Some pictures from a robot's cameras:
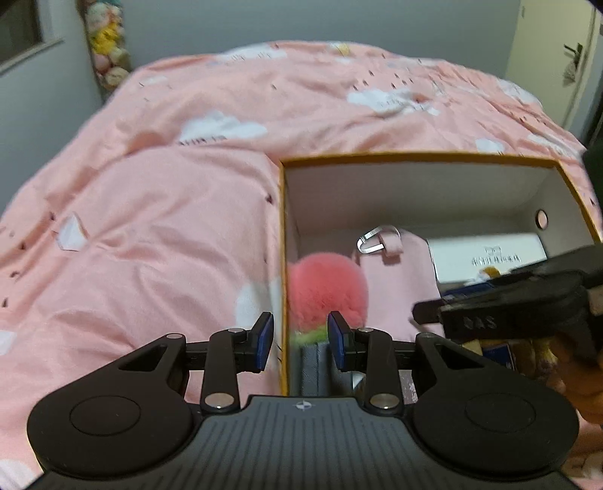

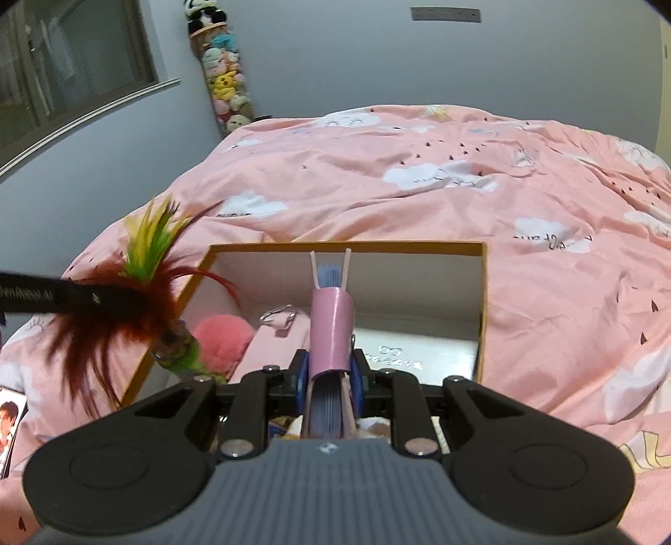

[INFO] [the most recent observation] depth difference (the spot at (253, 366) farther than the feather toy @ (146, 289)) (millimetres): 122
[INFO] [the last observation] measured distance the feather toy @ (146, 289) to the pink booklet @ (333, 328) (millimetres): 142
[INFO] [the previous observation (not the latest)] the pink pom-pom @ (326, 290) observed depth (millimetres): 212
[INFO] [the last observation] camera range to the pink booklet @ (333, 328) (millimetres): 131
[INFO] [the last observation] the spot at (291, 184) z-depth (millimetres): 583
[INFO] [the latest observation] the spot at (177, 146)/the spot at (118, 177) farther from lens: spot at (177, 146)
